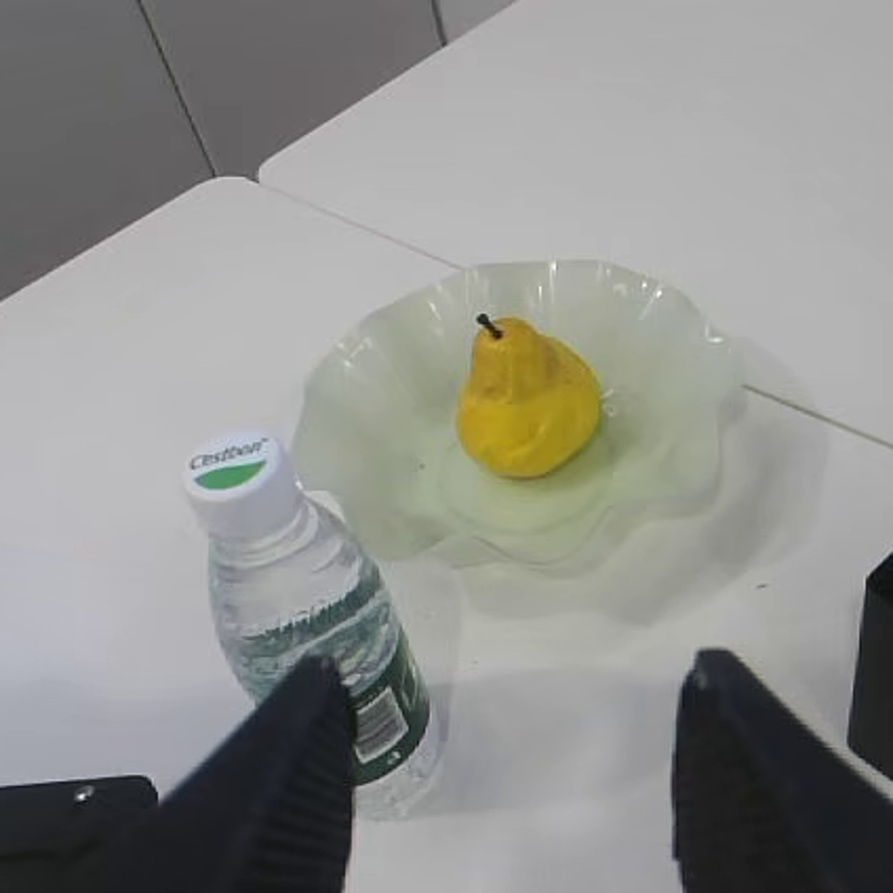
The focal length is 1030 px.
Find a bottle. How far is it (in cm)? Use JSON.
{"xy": [298, 590], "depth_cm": 33.3}
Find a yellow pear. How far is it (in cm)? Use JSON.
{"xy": [527, 415], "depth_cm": 49.6}
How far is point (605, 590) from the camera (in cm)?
47.9
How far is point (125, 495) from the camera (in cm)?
58.5
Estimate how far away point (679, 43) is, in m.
0.873
